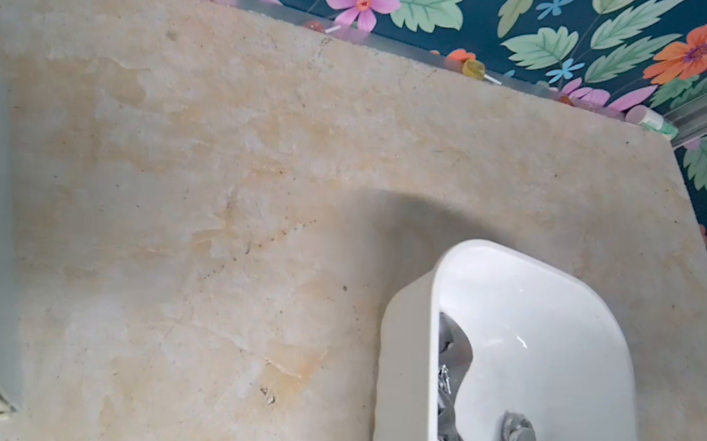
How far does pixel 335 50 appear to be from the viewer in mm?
396

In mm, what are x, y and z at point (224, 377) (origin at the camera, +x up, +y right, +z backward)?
(-82, -73, -245)

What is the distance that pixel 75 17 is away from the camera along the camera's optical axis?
0.915 feet

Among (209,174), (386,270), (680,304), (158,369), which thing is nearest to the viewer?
(158,369)

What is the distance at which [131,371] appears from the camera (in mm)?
219

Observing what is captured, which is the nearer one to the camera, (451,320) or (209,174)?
(209,174)

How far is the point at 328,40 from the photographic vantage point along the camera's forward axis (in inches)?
15.61

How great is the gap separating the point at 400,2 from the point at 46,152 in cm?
31.8

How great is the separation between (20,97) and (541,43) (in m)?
0.47

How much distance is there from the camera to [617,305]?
482mm

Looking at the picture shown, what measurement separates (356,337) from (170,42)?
22.3 cm

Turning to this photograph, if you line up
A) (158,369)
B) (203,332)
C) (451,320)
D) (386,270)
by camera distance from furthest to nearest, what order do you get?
(386,270)
(451,320)
(203,332)
(158,369)

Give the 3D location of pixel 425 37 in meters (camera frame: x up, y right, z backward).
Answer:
(0.157, 0.060, -0.481)

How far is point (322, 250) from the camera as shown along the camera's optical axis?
0.32 m

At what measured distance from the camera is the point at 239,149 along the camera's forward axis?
0.31m

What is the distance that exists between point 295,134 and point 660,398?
0.40 metres

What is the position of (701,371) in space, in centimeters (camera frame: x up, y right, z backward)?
(-14.4, 33.3, -52.4)

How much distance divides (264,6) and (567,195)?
327mm

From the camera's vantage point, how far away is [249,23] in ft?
1.17

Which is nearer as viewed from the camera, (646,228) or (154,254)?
(154,254)

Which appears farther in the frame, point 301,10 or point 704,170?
point 704,170

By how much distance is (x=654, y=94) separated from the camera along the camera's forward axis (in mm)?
640
